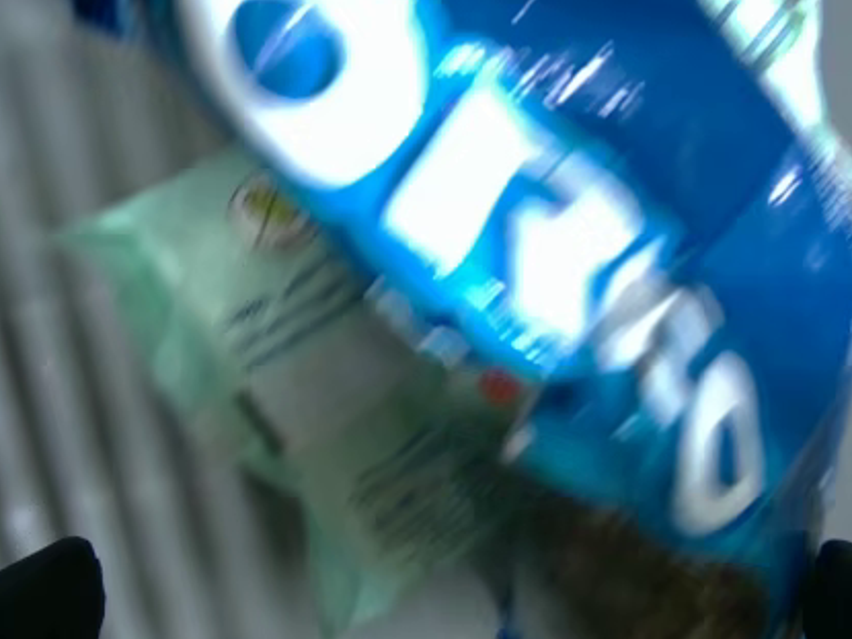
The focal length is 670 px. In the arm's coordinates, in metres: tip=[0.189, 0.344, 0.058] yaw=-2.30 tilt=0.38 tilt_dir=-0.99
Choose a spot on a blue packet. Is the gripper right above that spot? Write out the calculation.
Blue packet: at (516, 124)
Going straight down, the gripper lands at: (413, 460)
Offset right in the image ≈ 0.008 m
Offset up in the image ≈ 0.061 m
Image right, in the arm's axes = (cos(yaw), sin(yaw)) = (cos(-2.30), sin(-2.30)) = (-0.666, -0.746)
Image up, in the arm's axes = (-sin(yaw), cos(yaw)) = (0.746, -0.666)
Move = offset right × image right + offset up × image up = 0.008 × (-0.666, -0.746) + 0.061 × (0.746, -0.666) = (0.040, -0.047) m
Target = tip + move = (0.189, 0.344) + (0.040, -0.047) = (0.229, 0.297) m
Distance to move = √(0.040² + (-0.047)²) = 0.062 m
Lined up (within 0.02 m)? 0.062 ≥ 0.02, so no
